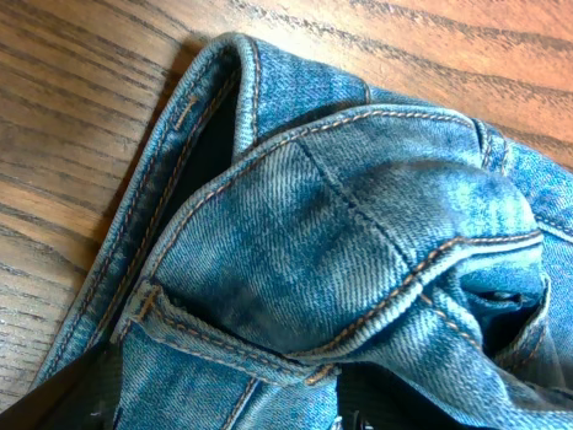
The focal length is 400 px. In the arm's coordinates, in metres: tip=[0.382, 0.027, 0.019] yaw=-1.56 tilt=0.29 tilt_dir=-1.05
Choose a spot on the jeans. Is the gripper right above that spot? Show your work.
Jeans: at (360, 258)
Going straight down, the gripper lands at: (227, 358)
Offset right in the image ~ 0.021 m
Offset up in the image ~ 0.031 m
Image right, in the arm's axes = (cos(yaw), sin(yaw)) = (cos(-1.56), sin(-1.56)) = (0.011, -1.000)
Image up, in the arm's axes = (-sin(yaw), cos(yaw)) = (1.000, 0.011)
Move = offset right * image right + offset up * image up = 0.021 * (0.011, -1.000) + 0.031 * (1.000, 0.011) = (0.031, -0.021) m
New position = tip + move = (0.382, 0.027) + (0.031, -0.021) = (0.413, 0.006) m
Length of the move = sqrt(0.031**2 + (-0.021)**2) = 0.037 m
Lined up (within 0.02 m)? 0.037 >= 0.02, so no
